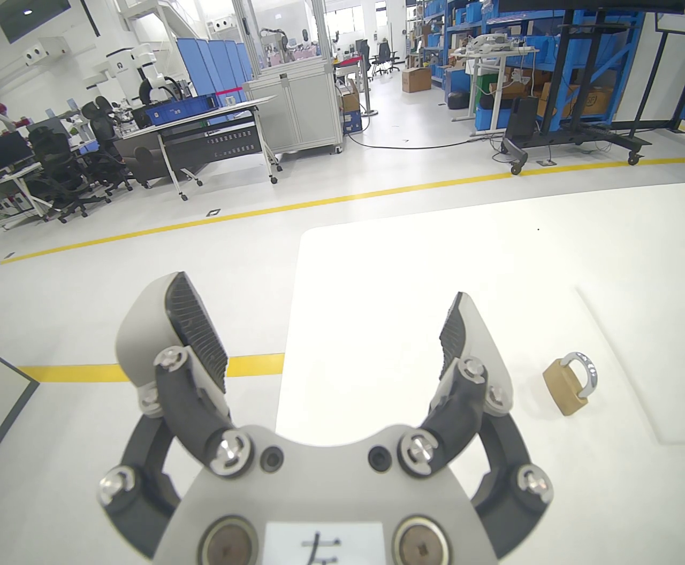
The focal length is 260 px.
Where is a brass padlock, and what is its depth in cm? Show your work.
Position in the image: (567, 391)
Edge pixels: (559, 359), (587, 403)
Span in pixels = sqrt((587 - 559)**2 + (403 - 359)**2) = 52 px
Physical span ~ 4.2 cm
Distance = focal length * physical span / span in pixels = 260 * 4.2 / 52 = 21.0 cm
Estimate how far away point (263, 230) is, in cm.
199.1
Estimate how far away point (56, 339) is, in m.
1.553
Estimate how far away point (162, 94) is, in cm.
289.5
